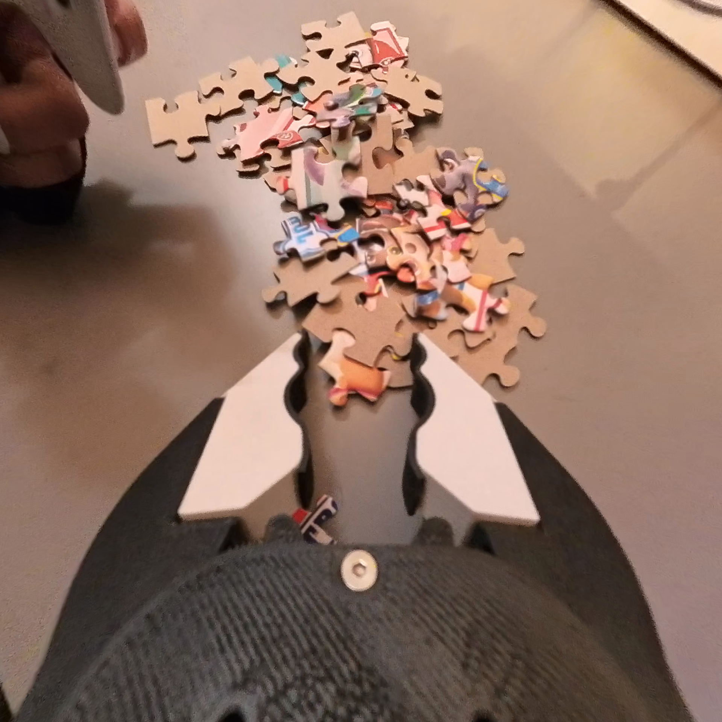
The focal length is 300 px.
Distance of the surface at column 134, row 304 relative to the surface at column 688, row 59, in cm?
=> 41.4
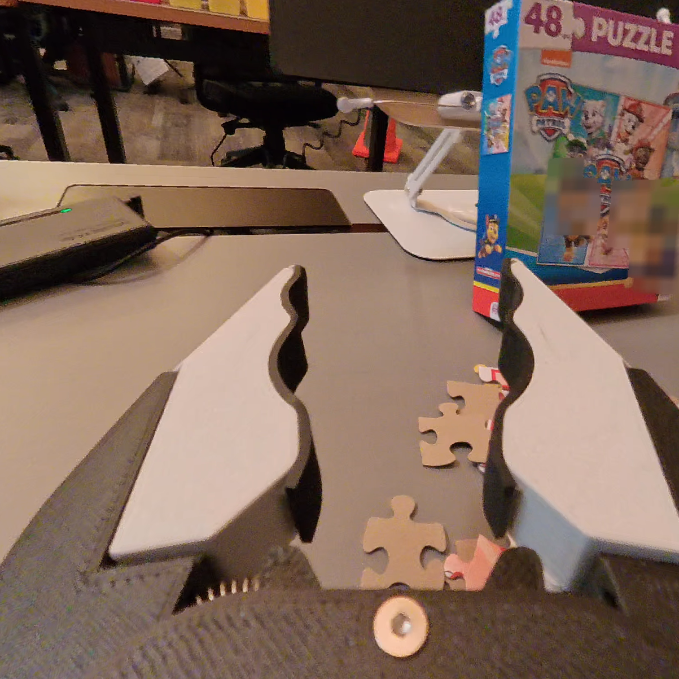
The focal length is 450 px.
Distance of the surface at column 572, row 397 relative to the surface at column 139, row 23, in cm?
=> 171.8
